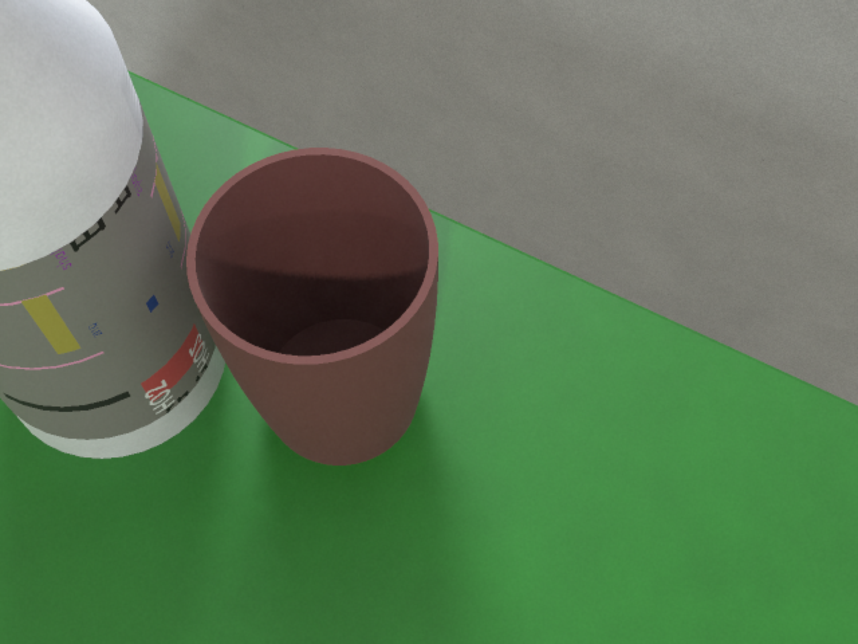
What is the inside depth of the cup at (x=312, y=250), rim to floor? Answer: 7.6 centimetres
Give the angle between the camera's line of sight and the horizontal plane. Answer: 63 deg
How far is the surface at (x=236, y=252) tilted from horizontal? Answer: 87 deg
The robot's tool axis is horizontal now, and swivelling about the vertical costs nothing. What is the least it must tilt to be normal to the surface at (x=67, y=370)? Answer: 0 deg
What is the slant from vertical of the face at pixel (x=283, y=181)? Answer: 1 deg
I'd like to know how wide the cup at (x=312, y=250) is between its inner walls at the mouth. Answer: 5.5 centimetres
